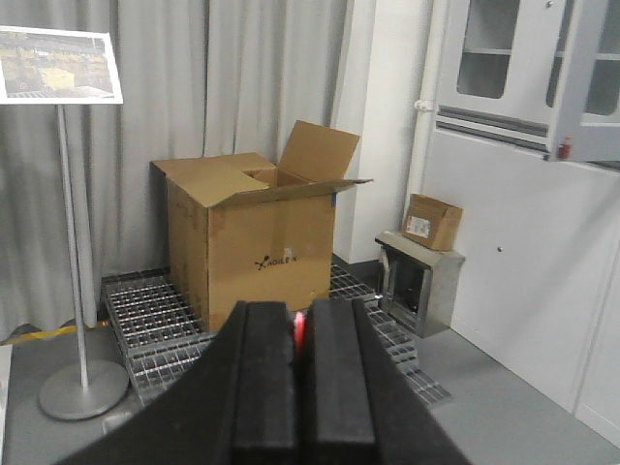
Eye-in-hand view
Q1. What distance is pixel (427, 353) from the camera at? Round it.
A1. Looking through the camera, pixel (427, 353) is about 2.0 metres away.

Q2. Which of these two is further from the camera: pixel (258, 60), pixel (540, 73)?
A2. As for pixel (258, 60) and pixel (540, 73), the farther away is pixel (258, 60).

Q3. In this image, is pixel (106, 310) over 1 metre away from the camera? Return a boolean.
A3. true

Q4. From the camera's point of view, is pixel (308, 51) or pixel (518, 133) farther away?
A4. Between pixel (518, 133) and pixel (308, 51), the greater distance from the camera belongs to pixel (308, 51).

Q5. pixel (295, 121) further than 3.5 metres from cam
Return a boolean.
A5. false

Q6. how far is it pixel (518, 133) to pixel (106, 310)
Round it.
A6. Pixel (518, 133) and pixel (106, 310) are 1.7 metres apart.

